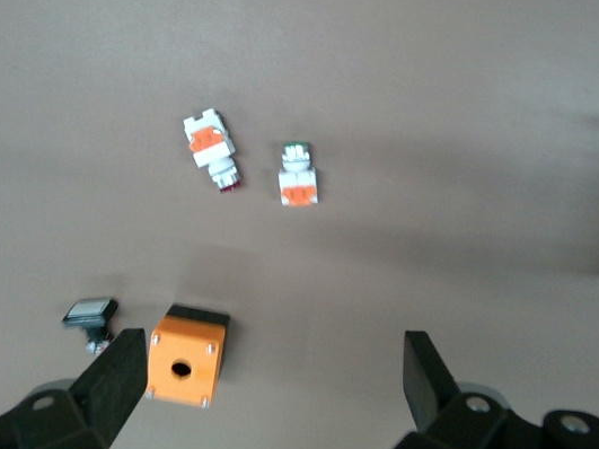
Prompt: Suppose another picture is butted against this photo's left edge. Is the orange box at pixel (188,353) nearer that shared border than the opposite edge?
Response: yes

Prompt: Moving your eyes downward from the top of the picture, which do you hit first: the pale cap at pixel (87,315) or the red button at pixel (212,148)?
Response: the red button

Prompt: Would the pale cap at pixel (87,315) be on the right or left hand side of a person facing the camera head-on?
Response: right

